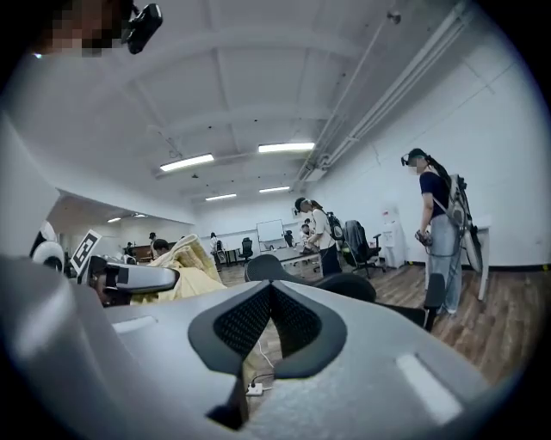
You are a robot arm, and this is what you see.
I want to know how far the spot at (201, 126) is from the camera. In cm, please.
237.0 cm.

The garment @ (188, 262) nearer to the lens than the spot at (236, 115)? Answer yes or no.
Yes.

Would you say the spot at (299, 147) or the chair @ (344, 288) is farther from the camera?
The spot at (299, 147).

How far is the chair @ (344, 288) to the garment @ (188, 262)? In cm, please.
23.4 cm.

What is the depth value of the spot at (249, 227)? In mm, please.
5537 mm.

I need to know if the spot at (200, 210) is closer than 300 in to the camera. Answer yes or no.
Yes.

